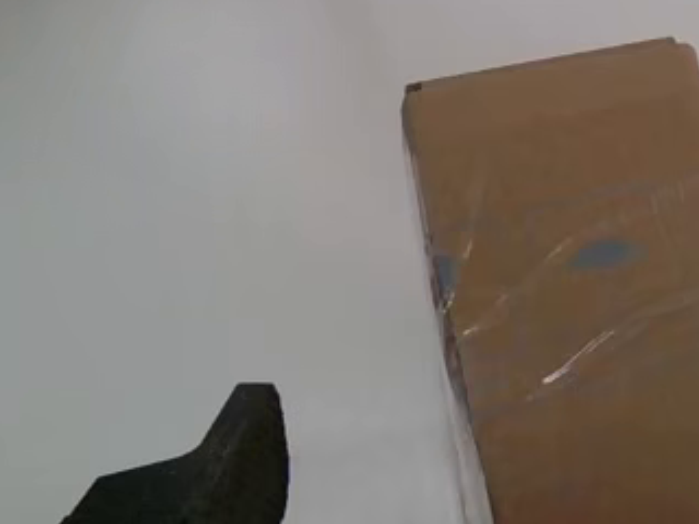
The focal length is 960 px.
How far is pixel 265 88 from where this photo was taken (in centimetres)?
43.0

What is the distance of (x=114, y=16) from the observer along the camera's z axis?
45.8 cm

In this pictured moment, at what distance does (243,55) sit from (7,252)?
12.7cm

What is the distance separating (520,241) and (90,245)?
0.286m

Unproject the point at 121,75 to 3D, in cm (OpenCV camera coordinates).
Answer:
(-9.4, -7.9, 44.6)

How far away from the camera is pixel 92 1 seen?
0.464 m

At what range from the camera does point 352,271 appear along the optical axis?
0.390 meters

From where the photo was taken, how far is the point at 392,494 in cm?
35.4

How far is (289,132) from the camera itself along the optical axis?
420 millimetres

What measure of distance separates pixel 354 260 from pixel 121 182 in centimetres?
10.6

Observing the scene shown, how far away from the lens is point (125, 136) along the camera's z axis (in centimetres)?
43.3

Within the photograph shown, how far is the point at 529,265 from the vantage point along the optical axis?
6.30 inches

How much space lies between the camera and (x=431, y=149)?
0.554 feet

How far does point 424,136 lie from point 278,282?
23.0cm

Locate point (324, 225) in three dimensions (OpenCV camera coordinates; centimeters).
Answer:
(-0.8, -1.4, 40.0)

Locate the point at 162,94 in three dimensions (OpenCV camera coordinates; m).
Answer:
(-0.076, -0.070, 0.438)

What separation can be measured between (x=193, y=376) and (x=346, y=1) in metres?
0.179
